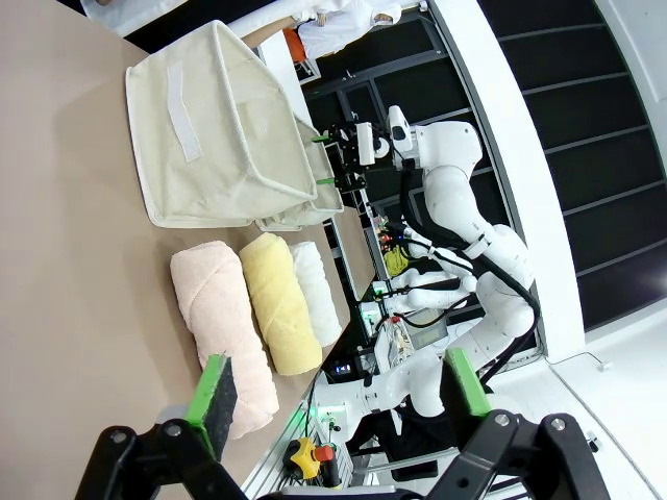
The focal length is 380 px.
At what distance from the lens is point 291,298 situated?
0.573m

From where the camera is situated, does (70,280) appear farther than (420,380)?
No

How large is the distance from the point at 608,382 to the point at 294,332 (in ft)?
11.901

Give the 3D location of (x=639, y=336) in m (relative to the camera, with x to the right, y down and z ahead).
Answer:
(3.389, 0.890, 3.117)

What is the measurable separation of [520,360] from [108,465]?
15.044 feet

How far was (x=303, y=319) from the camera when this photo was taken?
58.3cm

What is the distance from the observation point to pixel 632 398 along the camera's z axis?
7.733 feet

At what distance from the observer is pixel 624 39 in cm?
289.9

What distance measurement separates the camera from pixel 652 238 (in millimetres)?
3350

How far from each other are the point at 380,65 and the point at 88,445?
4392 millimetres

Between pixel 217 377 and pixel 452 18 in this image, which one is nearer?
pixel 217 377

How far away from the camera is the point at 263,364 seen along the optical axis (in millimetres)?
412

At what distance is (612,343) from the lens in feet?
10.947

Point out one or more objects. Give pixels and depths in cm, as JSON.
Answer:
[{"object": "pink towel", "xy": [224, 313], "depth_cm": 37.6}]

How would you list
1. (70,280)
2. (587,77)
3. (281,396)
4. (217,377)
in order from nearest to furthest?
(217,377) < (70,280) < (281,396) < (587,77)

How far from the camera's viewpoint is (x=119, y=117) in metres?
0.370

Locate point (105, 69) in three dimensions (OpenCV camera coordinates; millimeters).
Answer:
(-268, -222, 354)

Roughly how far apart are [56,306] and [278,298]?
1.151 ft
